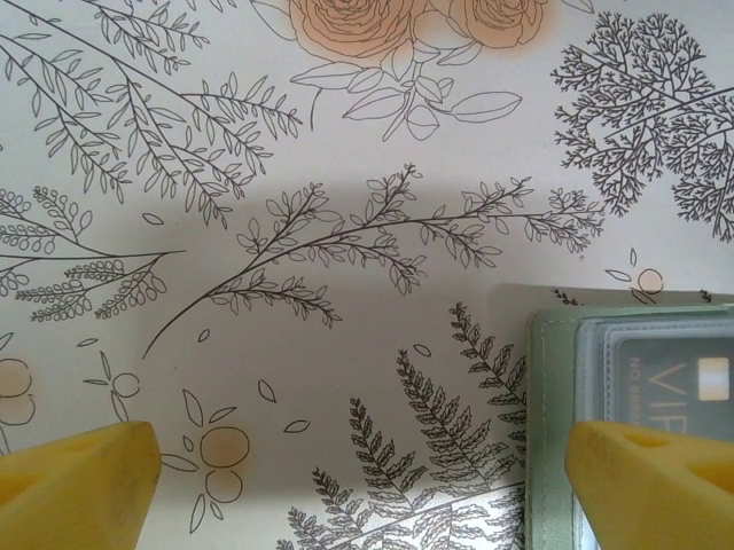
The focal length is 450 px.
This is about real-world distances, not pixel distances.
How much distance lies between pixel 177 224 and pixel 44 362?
50mm

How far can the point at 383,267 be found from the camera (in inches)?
4.78

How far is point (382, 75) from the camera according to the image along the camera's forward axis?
124mm

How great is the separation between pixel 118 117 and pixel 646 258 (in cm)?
15.1

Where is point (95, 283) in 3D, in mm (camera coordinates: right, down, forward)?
(-73, 2, 117)

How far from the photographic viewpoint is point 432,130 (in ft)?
0.41

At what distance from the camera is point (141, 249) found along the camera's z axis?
0.386 feet

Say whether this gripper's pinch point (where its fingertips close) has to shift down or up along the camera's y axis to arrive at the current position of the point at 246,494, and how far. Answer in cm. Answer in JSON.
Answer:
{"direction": "down", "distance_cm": 2.3}

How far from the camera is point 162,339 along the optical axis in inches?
4.61

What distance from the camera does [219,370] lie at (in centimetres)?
11.8

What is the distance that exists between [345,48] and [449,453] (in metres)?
0.12

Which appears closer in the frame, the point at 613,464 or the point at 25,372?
the point at 613,464

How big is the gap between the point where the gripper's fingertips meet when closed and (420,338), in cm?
3.4

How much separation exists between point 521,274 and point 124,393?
111mm

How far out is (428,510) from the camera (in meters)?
0.12

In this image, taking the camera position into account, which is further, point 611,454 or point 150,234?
point 150,234

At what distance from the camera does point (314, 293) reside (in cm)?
12.0

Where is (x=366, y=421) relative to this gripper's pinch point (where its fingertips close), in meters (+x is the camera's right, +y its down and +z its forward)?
(-0.003, 0.005, 0.026)

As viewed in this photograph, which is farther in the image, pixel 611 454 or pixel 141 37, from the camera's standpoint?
pixel 141 37

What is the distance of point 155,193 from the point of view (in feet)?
0.39

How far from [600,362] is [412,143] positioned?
76 millimetres

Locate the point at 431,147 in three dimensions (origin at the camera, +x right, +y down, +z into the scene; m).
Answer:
(0.017, -0.036, 0.124)

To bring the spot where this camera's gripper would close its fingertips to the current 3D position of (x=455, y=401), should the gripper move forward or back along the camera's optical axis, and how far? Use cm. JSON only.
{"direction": "forward", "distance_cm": 2.7}

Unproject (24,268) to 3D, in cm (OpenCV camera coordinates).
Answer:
(-9.1, -0.2, 11.6)

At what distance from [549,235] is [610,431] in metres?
0.06
